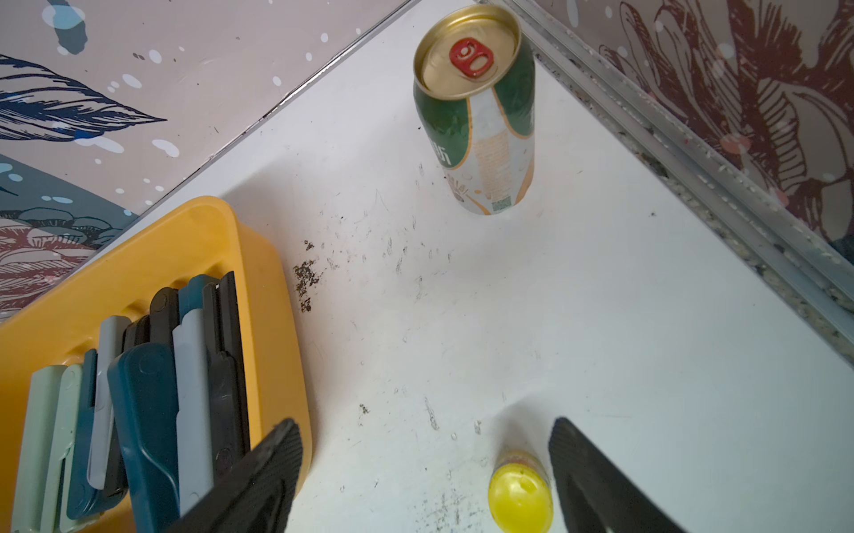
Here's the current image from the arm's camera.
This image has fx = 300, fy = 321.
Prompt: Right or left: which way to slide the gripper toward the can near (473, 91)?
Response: The can near (473, 91)? right.

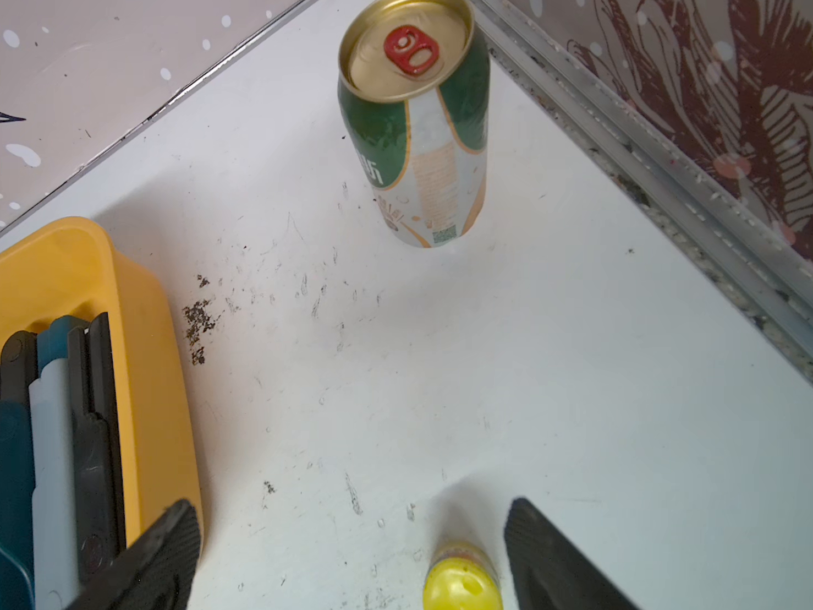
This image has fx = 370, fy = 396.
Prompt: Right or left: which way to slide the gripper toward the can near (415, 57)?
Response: The can near (415, 57)? right.

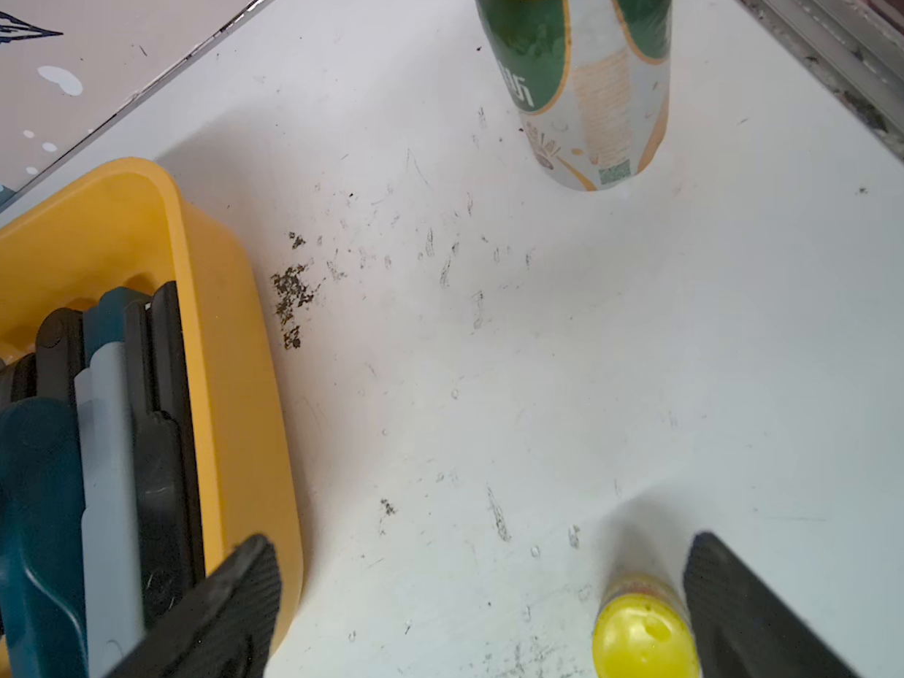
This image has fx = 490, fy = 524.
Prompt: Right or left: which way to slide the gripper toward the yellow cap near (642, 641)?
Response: The yellow cap near (642, 641)? right.

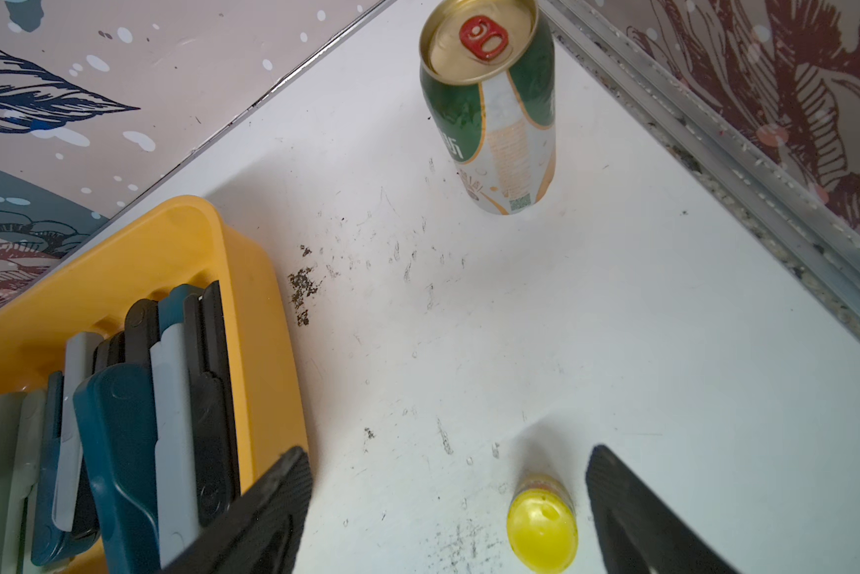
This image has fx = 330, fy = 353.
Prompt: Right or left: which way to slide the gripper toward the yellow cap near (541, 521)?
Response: The yellow cap near (541, 521)? right.

